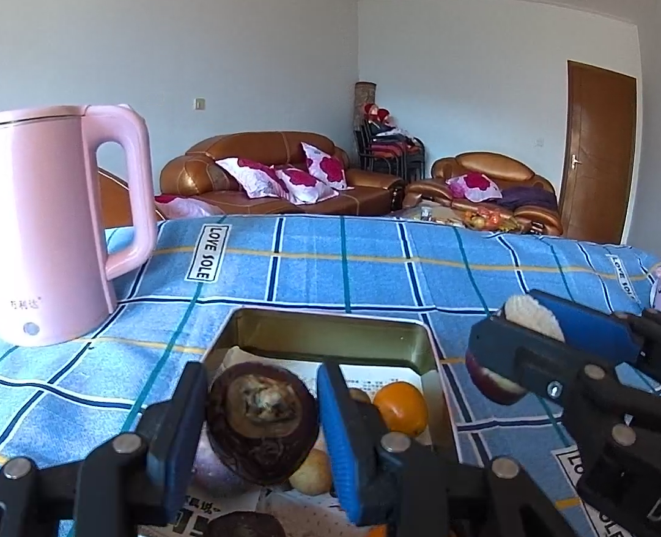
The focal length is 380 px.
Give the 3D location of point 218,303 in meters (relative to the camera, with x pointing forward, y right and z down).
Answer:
(0.360, -0.111, 0.035)

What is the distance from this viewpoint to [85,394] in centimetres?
21.9

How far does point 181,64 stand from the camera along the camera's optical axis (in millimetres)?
2280

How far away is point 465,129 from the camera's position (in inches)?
154.19

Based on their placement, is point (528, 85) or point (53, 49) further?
point (528, 85)

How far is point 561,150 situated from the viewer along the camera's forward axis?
344.2cm

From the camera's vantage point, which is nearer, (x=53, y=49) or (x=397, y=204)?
(x=53, y=49)

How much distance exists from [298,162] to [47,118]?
2.997m

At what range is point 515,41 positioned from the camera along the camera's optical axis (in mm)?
3294

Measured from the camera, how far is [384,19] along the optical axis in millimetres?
3926

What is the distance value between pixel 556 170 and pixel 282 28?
3.214 metres

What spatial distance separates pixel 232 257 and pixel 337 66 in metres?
4.187

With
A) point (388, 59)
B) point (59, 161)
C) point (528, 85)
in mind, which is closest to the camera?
point (59, 161)

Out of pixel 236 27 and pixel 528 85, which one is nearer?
pixel 236 27

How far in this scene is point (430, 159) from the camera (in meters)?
4.204

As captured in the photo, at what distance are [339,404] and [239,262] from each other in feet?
1.096

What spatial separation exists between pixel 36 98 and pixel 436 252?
2.248m

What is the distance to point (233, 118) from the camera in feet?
9.298

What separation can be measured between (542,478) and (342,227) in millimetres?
363

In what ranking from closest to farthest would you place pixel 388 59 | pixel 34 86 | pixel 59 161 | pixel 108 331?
pixel 59 161 < pixel 108 331 < pixel 34 86 < pixel 388 59

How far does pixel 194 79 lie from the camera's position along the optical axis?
241.2 cm

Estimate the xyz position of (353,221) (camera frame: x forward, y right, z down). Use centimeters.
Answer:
(48.5, 3.1, -6.1)

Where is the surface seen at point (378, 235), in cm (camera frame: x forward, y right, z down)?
(46.7, 6.1, -4.1)
